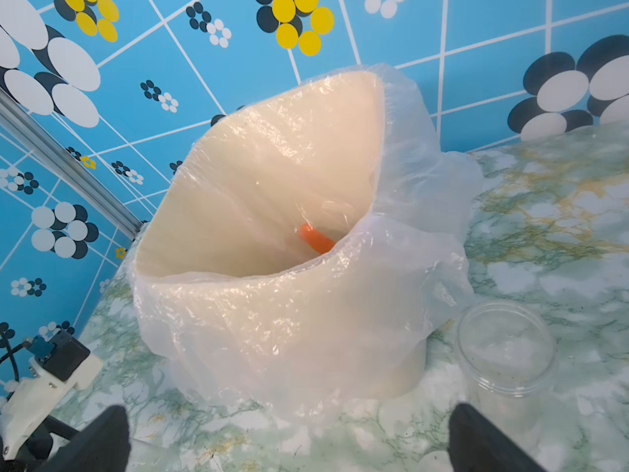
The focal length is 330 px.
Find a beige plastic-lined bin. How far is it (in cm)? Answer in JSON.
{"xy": [275, 335], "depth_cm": 19.2}
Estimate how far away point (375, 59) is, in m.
0.479
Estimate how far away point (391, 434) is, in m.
0.349
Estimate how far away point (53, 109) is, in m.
0.673
